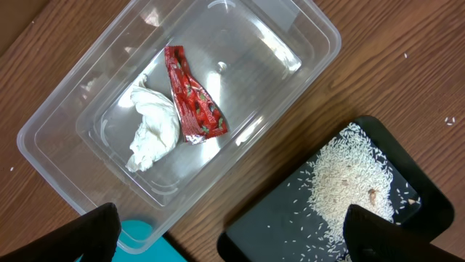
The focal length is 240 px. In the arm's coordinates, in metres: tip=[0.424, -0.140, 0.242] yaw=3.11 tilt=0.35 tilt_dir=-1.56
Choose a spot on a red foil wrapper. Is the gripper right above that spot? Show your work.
Red foil wrapper: at (200, 116)
Going straight down, the gripper lands at: (233, 152)
Gap right in the image ≈ -0.044 m
Gap up in the image ≈ 0.036 m
Image right, in the arm's axes = (cos(yaw), sin(yaw)) = (cos(3.11), sin(3.11)) = (-1.000, 0.032)
Image up, in the arm's axes = (-sin(yaw), cos(yaw)) = (-0.032, -1.000)
Move = gap right · image right + gap up · image up = -0.044 · (-1.000, 0.032) + 0.036 · (-0.032, -1.000) = (0.043, -0.037) m
Target = tip + move = (0.424, -0.140) + (0.043, -0.037) = (0.467, -0.177) m
Distance to move = √(0.043² + (-0.037)²) = 0.057 m
Lined up (within 0.02 m)? 0.057 ≥ 0.02, so no
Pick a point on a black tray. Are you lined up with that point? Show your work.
Black tray: at (251, 242)
Going straight down, the gripper lands at: (233, 152)
Gap right in the image ≈ 0.028 m
Gap up in the image ≈ -0.153 m
Image right, in the arm's axes = (cos(yaw), sin(yaw)) = (cos(3.11), sin(3.11)) = (-1.000, 0.032)
Image up, in the arm's axes = (-sin(yaw), cos(yaw)) = (-0.032, -1.000)
Move = gap right · image right + gap up · image up = 0.028 · (-1.000, 0.032) + (-0.153) · (-0.032, -1.000) = (-0.023, 0.154) m
Target = tip + move = (0.424, -0.140) + (-0.023, 0.154) = (0.401, 0.014) m
Distance to move = √((-0.023)² + 0.154²) = 0.156 m
Lined up (within 0.02 m)? 0.156 ≥ 0.02, so no
